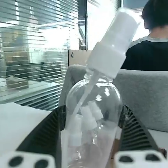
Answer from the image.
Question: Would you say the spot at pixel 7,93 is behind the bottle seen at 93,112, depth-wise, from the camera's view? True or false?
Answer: true

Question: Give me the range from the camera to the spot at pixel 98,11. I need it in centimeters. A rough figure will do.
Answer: about 168 centimeters

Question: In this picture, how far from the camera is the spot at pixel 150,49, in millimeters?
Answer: about 581 millimeters

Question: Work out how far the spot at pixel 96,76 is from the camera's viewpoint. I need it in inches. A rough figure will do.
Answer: about 4 inches

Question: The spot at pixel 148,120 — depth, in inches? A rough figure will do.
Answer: about 18 inches

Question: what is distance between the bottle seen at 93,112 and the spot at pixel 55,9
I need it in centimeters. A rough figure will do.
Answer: about 138 centimeters

